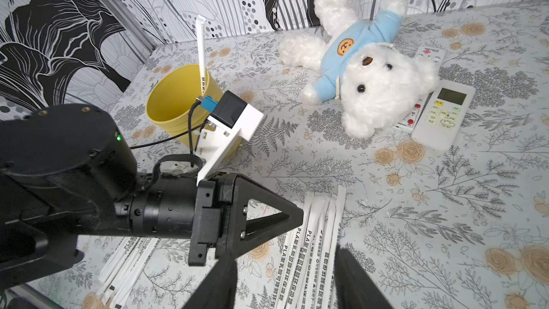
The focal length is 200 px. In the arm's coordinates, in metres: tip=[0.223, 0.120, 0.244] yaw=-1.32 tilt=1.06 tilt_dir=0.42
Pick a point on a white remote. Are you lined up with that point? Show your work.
White remote: pixel (434, 133)
Spot straight below the gripper: (331, 276)
Error right in the image ≈ 0.182 m
Error up in the image ≈ 0.182 m
Image right, in the arm's axes = (cos(yaw), sin(yaw)) = (cos(-1.32), sin(-1.32)) = (0.248, -0.969)
Image up, in the arm's axes = (-sin(yaw), cos(yaw)) = (0.969, 0.248)
Move = error right × image right + error up × image up = 0.182 × (0.248, -0.969) + 0.182 × (0.969, 0.248) = (0.221, -0.131) m
Goal = tip + move = (0.223, 0.120) + (0.221, -0.131) = (0.444, -0.011) m
Length of the move = √(0.221² + (-0.131)²) = 0.257 m
Lined up (within 0.02 m)? 0.257 ≥ 0.02, so no
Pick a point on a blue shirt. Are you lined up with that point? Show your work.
Blue shirt: pixel (364, 33)
Spot straight below the gripper: (331, 276)
Error right in the image ≈ 0.097 m
Error up in the image ≈ 0.320 m
Image right, in the arm's axes = (cos(yaw), sin(yaw)) = (cos(-1.32), sin(-1.32)) = (0.248, -0.969)
Image up, in the arm's axes = (-sin(yaw), cos(yaw)) = (0.969, 0.248)
Move = error right × image right + error up × image up = 0.097 × (0.248, -0.969) + 0.320 × (0.969, 0.248) = (0.334, -0.015) m
Goal = tip + move = (0.223, 0.120) + (0.334, -0.015) = (0.557, 0.105) m
Length of the move = √(0.334² + (-0.015)²) = 0.334 m
Lined up (within 0.02 m)? 0.334 ≥ 0.02, so no
